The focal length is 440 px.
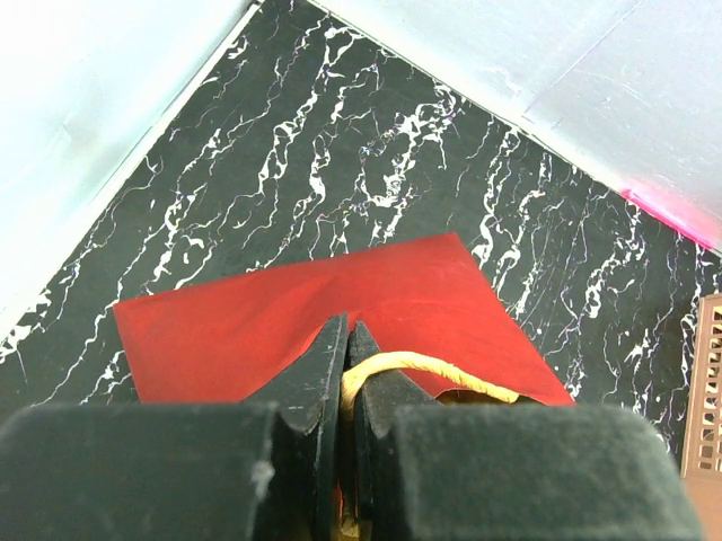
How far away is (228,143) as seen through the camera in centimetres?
50.2

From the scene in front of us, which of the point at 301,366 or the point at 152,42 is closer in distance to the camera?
the point at 301,366

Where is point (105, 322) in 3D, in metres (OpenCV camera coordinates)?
(-0.239, 0.048, 0.424)

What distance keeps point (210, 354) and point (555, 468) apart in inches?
16.01

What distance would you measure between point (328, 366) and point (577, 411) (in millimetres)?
72

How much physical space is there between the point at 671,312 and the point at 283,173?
558 mm

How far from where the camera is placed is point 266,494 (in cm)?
3.8

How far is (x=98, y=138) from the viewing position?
426 millimetres

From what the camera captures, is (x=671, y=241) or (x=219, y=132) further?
(x=671, y=241)

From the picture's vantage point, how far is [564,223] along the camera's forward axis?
1.962 feet

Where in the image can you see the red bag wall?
(340,293)

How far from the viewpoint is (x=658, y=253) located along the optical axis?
62.9 cm

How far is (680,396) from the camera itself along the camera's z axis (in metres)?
0.575

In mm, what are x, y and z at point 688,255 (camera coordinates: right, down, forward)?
(494, -27, 642)

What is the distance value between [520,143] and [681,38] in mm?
201

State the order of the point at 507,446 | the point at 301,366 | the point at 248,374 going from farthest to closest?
the point at 248,374, the point at 301,366, the point at 507,446

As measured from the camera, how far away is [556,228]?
593 mm

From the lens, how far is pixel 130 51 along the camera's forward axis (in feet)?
1.323
